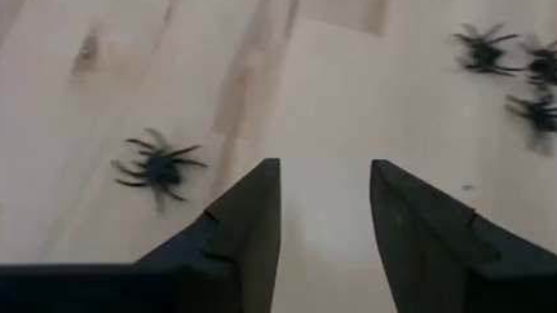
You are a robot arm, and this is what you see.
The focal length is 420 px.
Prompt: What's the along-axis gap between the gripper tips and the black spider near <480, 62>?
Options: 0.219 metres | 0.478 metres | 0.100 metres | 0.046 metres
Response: 0.100 metres

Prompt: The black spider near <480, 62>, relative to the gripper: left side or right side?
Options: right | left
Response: right

